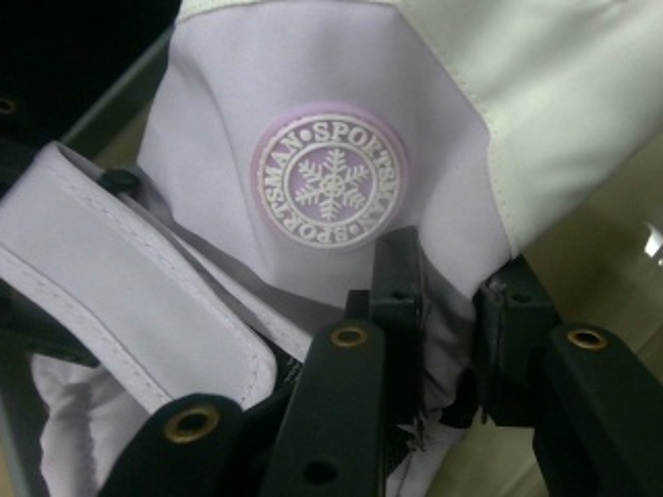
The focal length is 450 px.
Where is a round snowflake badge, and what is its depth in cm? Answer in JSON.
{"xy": [330, 181], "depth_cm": 9.2}
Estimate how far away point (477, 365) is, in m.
0.088
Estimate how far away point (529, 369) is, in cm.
7.9
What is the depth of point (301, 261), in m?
0.097
